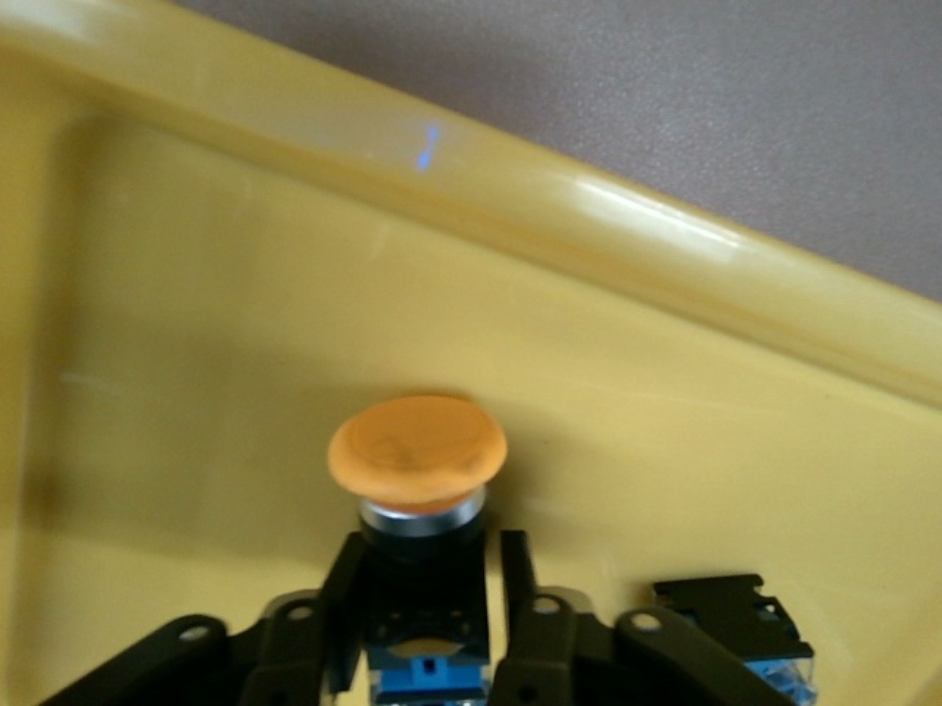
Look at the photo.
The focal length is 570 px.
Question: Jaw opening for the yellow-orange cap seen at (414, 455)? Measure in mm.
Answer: 37 millimetres.

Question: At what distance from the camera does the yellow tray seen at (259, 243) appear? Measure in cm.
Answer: 12.7 centimetres.

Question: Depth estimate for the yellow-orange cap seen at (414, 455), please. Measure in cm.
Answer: 11.8 centimetres.

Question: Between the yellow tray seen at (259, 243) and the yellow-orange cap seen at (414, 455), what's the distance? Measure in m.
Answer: 0.059 metres.

